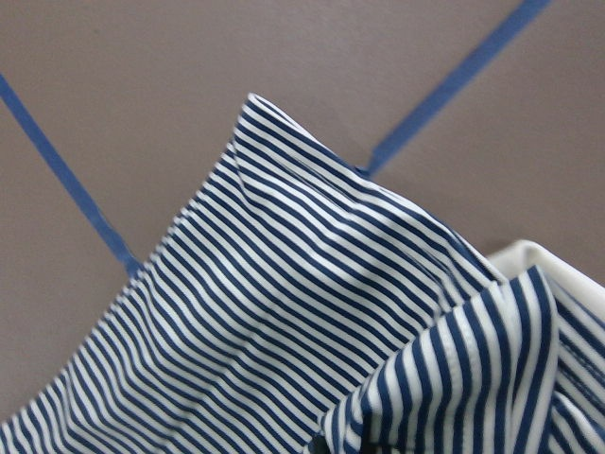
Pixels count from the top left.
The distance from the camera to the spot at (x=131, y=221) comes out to 26.3 cm.
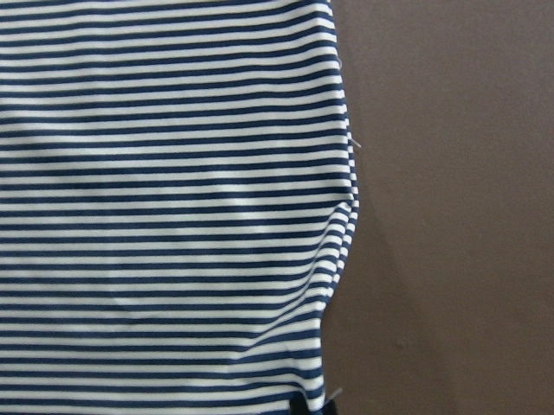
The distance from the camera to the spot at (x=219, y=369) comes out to 17.4 cm.
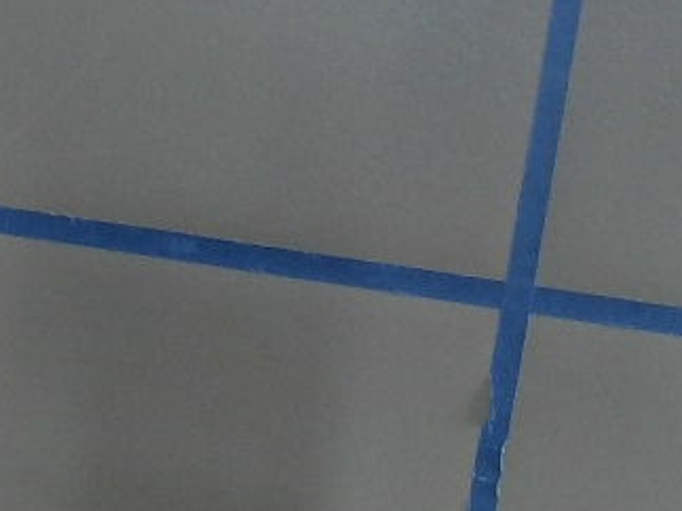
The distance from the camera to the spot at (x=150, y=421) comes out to 34.7 cm.
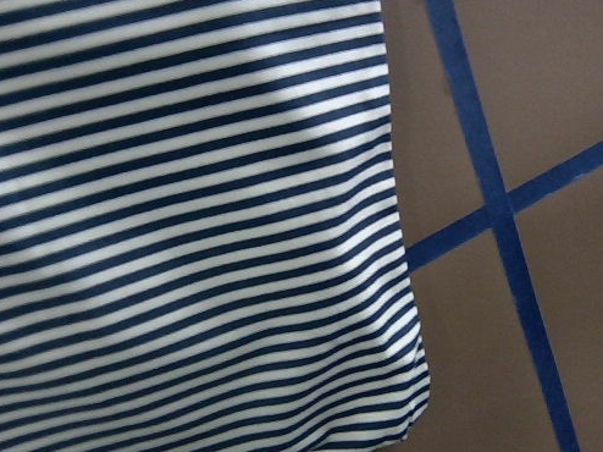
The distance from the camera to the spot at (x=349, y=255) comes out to 19.9 cm.
